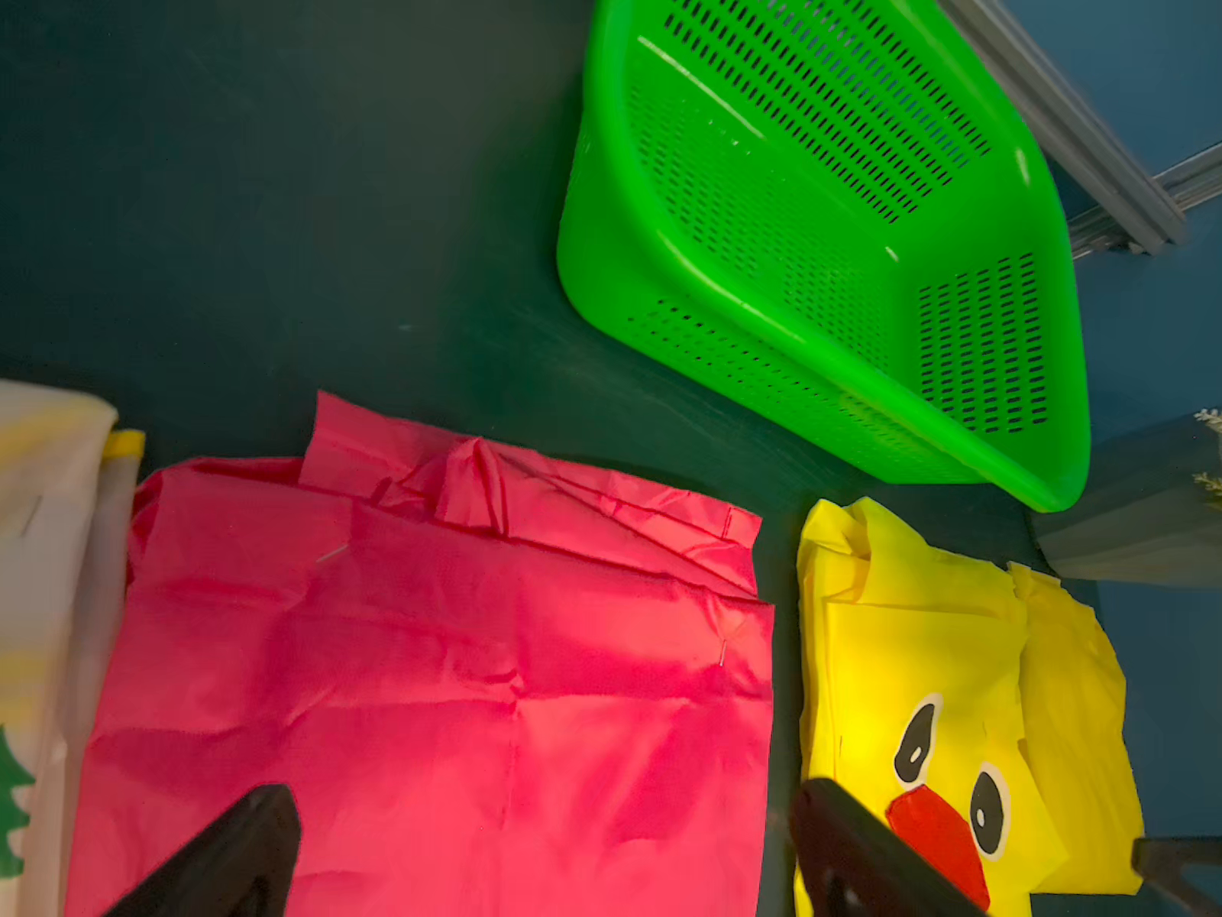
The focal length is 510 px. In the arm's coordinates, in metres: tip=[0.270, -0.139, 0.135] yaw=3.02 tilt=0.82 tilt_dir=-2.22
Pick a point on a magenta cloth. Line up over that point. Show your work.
Magenta cloth: at (453, 632)
Where the gripper would land: (423, 688)
Offset right in the image ~ 0.010 m
Offset up in the image ~ 0.016 m
Image right, in the arm's axes = (cos(yaw), sin(yaw)) = (cos(3.02), sin(3.02)) = (-0.993, 0.121)
Image up, in the arm's axes = (-sin(yaw), cos(yaw)) = (-0.121, -0.993)
Move = offset right * image right + offset up * image up = 0.010 * (-0.993, 0.121) + 0.016 * (-0.121, -0.993) = (-0.012, -0.015) m
Target = tip + move = (0.270, -0.139) + (-0.012, -0.015) = (0.258, -0.154) m
Distance to move = sqrt((-0.012)**2 + (-0.015)**2) = 0.019 m
Lined up to begin with (within 0.02 m)? 0.019 < 0.02, so yes
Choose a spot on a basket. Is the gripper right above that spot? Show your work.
Basket: at (814, 231)
Where the gripper would land: (423, 688)
Offset right in the image ~ 0.265 m
Offset up in the image ~ 0.261 m
Image right, in the arm's axes = (cos(yaw), sin(yaw)) = (cos(3.02), sin(3.02)) = (-0.993, 0.121)
Image up, in the arm's axes = (-sin(yaw), cos(yaw)) = (-0.121, -0.993)
Move = offset right * image right + offset up * image up = 0.265 * (-0.993, 0.121) + 0.261 * (-0.121, -0.993) = (-0.295, -0.227) m
Target = tip + move = (0.270, -0.139) + (-0.295, -0.227) = (-0.025, -0.366) m
Distance to move = sqrt((-0.295)**2 + (-0.227)**2) = 0.372 m
Lined up (within 0.02 m)? 0.372 >= 0.02, so no
